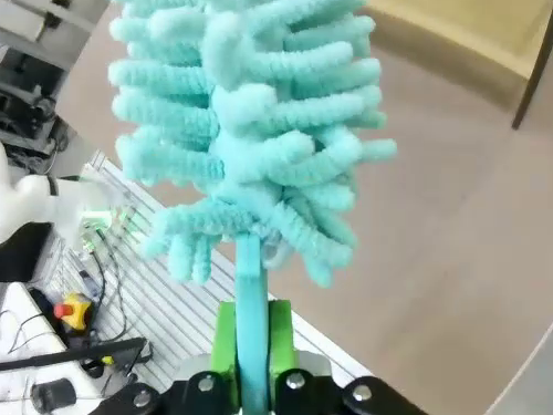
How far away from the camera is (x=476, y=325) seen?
50.3cm

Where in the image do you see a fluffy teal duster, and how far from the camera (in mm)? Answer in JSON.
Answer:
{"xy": [247, 110], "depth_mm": 100}

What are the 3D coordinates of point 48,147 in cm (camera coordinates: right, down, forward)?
(-146.7, -39.7, 226.6)

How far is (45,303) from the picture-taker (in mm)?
1060

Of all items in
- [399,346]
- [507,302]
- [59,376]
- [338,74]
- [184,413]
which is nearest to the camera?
[184,413]

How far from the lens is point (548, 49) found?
46.2 centimetres

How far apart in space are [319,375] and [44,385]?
1.01m

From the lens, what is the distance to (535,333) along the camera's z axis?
463 millimetres

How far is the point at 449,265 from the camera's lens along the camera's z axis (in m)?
0.53

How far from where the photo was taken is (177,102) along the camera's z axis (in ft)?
0.36

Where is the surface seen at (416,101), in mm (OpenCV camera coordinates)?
(216, -162, 573)

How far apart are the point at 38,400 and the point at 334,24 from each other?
106.2 cm

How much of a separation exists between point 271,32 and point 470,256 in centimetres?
51.2

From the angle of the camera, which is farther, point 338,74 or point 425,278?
point 425,278

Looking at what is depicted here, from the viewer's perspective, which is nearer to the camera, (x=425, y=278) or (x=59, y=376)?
(x=425, y=278)

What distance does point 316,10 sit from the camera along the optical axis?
10.5 cm

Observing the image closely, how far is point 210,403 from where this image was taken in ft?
0.30

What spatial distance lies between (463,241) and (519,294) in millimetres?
114
